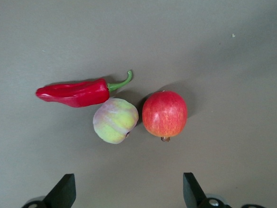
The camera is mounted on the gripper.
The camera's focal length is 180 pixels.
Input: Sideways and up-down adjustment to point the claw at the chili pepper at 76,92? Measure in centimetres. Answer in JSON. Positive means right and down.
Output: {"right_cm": -9.6, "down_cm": -7.1}
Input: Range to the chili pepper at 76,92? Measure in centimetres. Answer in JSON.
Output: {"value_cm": 30.6}
